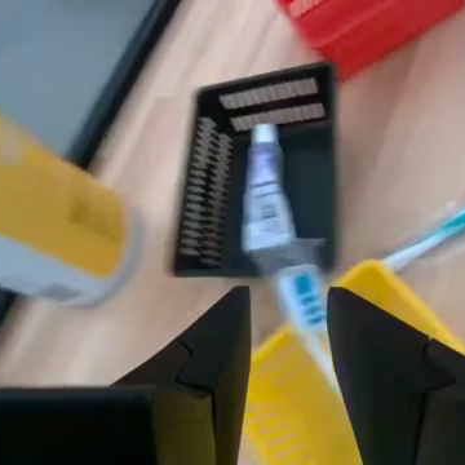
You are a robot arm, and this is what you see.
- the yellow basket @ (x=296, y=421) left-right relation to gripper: Right
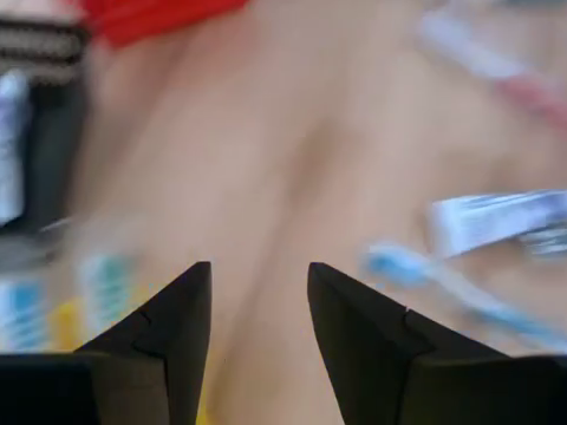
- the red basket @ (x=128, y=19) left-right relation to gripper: Left
